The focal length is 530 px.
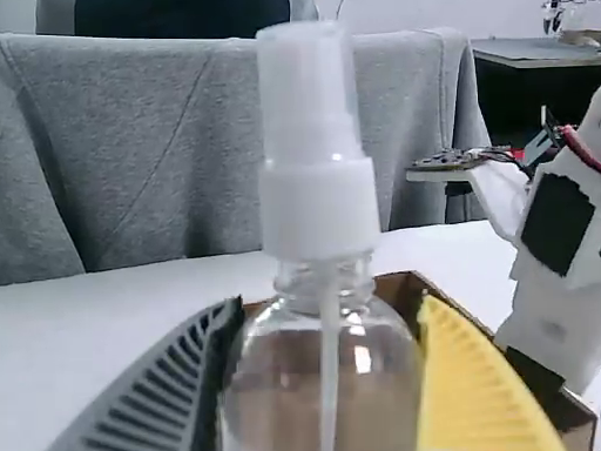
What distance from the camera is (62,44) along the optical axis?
0.415 metres

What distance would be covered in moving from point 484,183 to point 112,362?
0.261 m

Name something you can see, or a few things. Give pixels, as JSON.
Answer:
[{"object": "clear bottle", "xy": [317, 394]}]

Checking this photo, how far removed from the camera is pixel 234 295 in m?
0.426

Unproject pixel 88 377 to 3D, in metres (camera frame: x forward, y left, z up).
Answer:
(0.344, 0.135, -0.097)

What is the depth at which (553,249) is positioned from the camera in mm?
204

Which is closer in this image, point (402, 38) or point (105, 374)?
point (105, 374)

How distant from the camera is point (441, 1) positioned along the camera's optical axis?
216.8cm

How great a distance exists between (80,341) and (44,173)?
156 millimetres

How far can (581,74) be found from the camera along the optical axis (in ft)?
6.152

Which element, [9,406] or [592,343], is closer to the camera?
[592,343]

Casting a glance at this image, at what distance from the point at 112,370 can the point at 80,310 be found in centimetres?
8.0

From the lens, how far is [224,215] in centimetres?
47.5

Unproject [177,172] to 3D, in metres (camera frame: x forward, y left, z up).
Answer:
(0.457, 0.106, 0.046)

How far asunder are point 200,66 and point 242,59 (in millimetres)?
35

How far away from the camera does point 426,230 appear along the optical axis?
522 mm

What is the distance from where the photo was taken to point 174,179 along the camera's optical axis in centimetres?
45.9

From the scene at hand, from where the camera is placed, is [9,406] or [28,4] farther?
[28,4]
